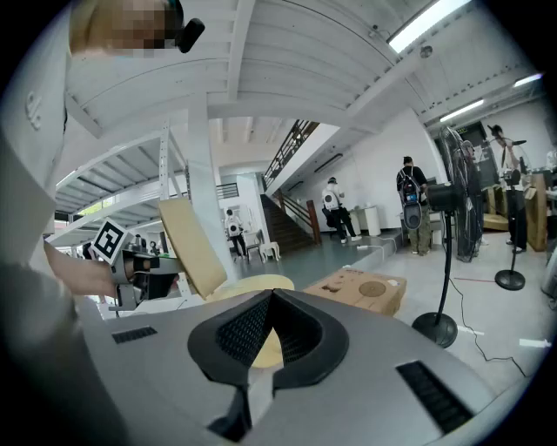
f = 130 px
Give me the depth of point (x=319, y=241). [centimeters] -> The depth of point (x=319, y=241) is 372.1 centimeters.
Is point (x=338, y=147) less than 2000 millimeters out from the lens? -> nope
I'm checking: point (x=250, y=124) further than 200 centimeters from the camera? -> yep
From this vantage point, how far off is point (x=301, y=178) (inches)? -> Point (x=301, y=178) has a depth from the camera of 211.5 inches.
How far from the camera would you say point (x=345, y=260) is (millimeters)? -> The z-distance from the camera to point (x=345, y=260) is 2022 millimeters.
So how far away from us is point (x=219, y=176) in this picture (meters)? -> The depth of point (x=219, y=176) is 6.560 meters.
